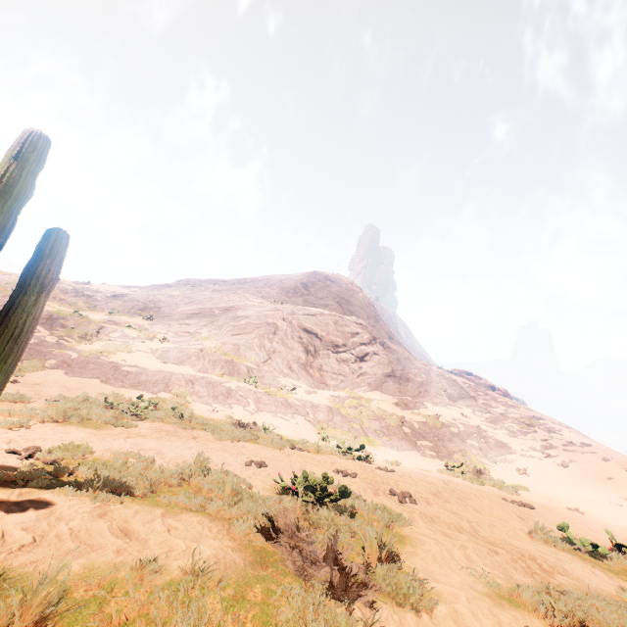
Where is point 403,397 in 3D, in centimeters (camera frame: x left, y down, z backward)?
(-629, 588, -2200)

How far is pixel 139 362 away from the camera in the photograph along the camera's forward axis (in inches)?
650

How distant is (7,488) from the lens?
3.31 m

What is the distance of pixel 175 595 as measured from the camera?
219 cm

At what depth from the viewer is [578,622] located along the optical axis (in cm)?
319

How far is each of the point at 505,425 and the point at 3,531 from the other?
2385 centimetres

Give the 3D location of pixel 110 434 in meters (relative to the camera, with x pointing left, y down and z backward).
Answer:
(4.60, 2.74, -7.09)

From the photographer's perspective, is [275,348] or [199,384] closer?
[199,384]

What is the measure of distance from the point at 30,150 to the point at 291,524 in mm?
5260

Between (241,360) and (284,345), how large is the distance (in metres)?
4.48

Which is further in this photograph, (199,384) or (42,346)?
(42,346)

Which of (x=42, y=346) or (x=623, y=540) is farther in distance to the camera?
(x=42, y=346)

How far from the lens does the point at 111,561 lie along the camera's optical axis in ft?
8.05

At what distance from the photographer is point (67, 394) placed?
11.4 m

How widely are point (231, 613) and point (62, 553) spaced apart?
1452 mm

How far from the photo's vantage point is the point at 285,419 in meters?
14.8

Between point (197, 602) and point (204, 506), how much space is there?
211 centimetres

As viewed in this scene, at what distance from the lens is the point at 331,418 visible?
630 inches

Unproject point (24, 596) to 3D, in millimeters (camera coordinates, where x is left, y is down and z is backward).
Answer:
(1687, 1647, -1827)

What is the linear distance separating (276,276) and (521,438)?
132 feet

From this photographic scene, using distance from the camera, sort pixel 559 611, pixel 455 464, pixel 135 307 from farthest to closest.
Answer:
1. pixel 135 307
2. pixel 455 464
3. pixel 559 611

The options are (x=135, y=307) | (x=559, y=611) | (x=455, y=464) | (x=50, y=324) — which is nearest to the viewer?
(x=559, y=611)

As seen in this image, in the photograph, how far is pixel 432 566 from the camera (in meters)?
4.00
